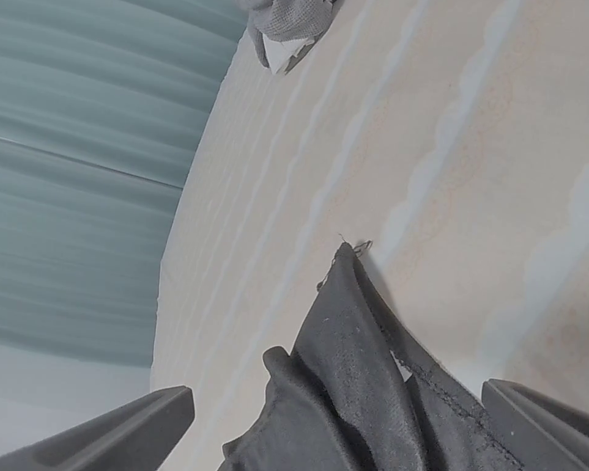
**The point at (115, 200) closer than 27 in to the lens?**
no

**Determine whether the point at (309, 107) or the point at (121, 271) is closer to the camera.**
the point at (309, 107)

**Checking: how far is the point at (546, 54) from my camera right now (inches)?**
3.6 in

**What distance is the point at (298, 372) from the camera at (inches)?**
6.9 in

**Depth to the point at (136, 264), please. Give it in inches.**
72.9 in

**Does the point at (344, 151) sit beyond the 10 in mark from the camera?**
no

